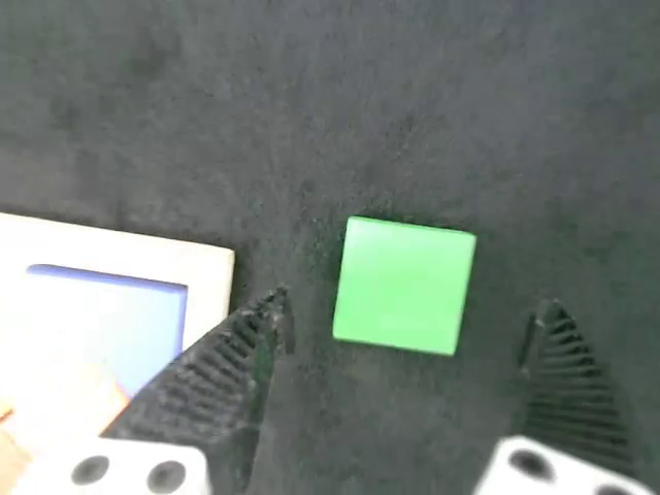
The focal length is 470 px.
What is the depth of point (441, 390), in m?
0.150
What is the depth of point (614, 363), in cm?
15.0
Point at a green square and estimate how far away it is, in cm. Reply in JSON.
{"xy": [404, 278], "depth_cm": 12.8}
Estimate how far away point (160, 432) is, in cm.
8.1
